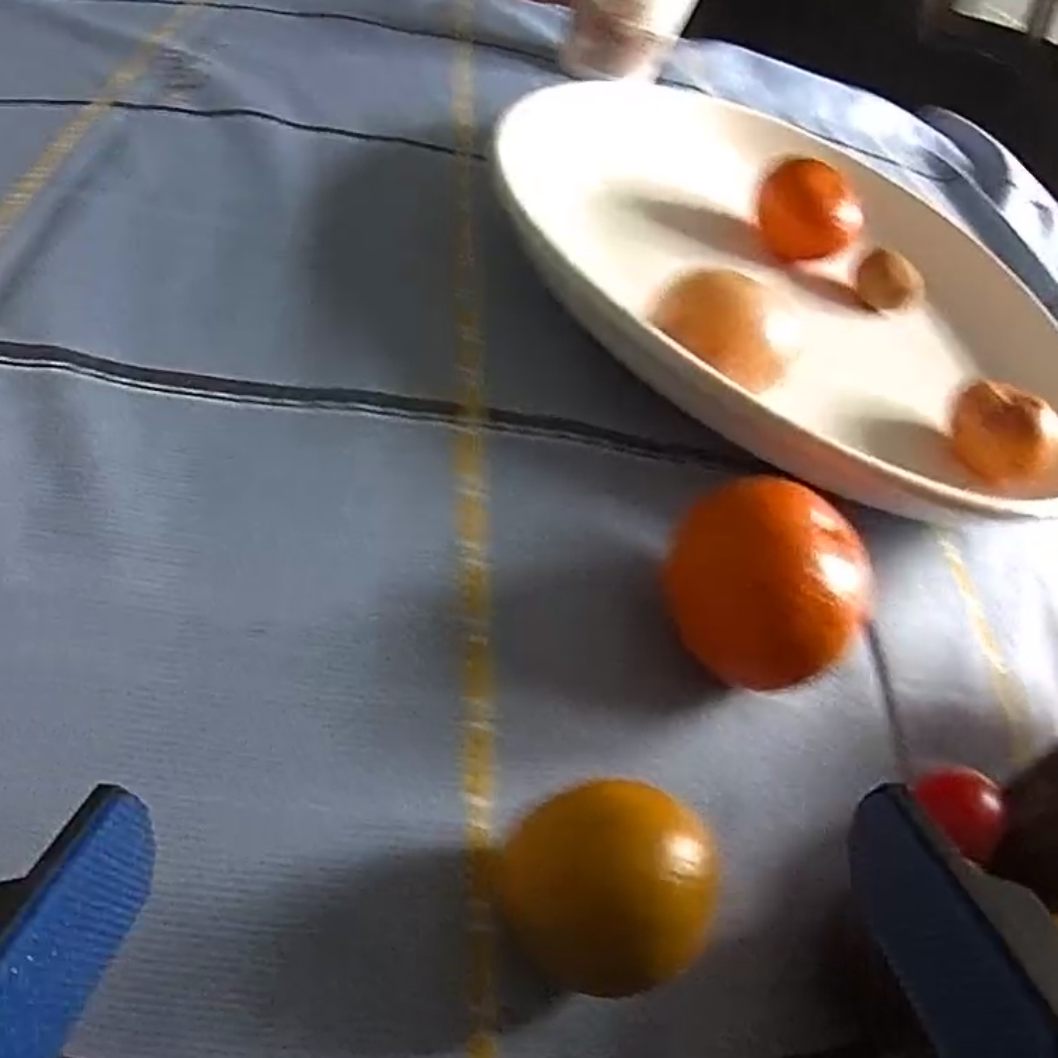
Is the width of the orange near [764, 578] greater than 2 cm? (Y/N)
Y

Which way does the orange near [764, 578] need to move relative to the camera to reach the white plate near [624, 185], farther or closer?
Farther

Say whether the orange near [764, 578] appears up or down from the white plate near [624, 185] in the image.
Down

